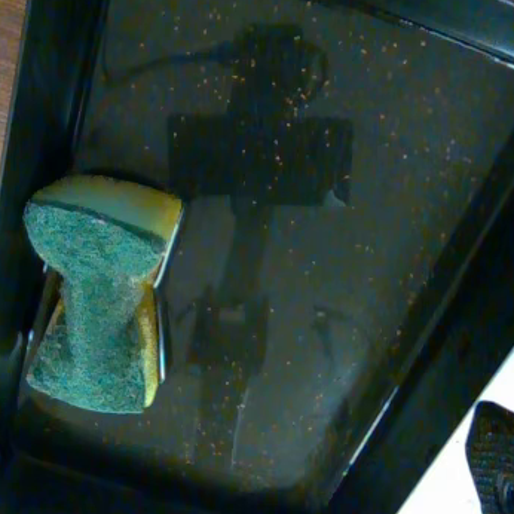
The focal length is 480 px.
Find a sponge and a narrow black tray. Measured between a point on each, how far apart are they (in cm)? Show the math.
Sponge: at (103, 222), depth ~ 16.9 cm
Narrow black tray: at (473, 134), depth ~ 18.4 cm
Difference in the image plane ~ 14.2 cm
Depth difference = 18.4 - 16.9 = 1.5 cm
Straight-line distance = sqrt(difference in the image plane**2 + depth difference**2) = sqrt(14.2**2 + 1.5**2) = 14.3 cm
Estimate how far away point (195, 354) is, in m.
0.229
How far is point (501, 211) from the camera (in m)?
0.193
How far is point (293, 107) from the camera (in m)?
0.184
